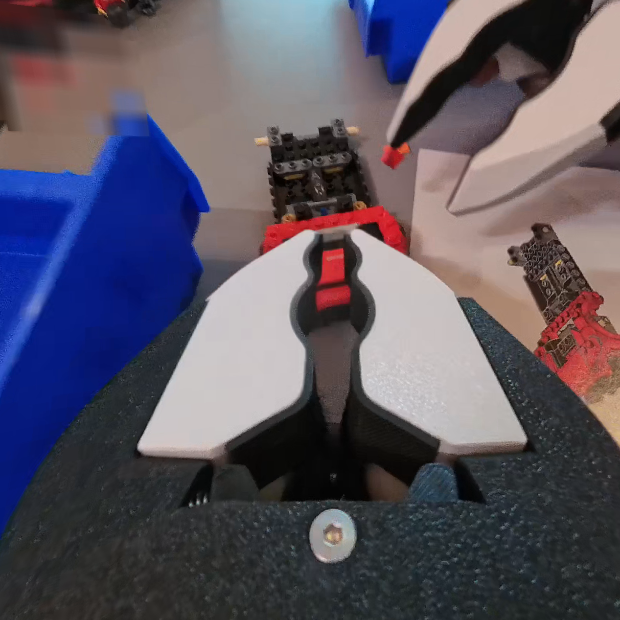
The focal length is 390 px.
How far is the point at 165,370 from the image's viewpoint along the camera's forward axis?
0.269 ft

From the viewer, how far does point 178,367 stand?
8.2 centimetres

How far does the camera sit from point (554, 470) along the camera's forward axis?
6.1cm

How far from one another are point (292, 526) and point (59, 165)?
11.47 inches

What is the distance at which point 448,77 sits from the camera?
145 mm

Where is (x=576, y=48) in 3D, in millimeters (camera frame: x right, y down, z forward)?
(86, -85, 112)

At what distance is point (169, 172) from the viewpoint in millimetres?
148

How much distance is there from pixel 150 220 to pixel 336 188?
0.389 feet

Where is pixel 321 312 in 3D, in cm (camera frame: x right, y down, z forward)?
(0.7, -0.1, 20.1)

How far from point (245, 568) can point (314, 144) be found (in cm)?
22.7

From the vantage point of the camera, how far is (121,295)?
0.13m

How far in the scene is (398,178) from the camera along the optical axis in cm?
23.0

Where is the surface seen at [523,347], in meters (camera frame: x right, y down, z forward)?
(0.044, 0.007, 0.081)

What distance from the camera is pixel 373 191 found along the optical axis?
0.23 meters

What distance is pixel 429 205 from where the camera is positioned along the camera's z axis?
0.22 metres

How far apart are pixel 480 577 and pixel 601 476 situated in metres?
0.03
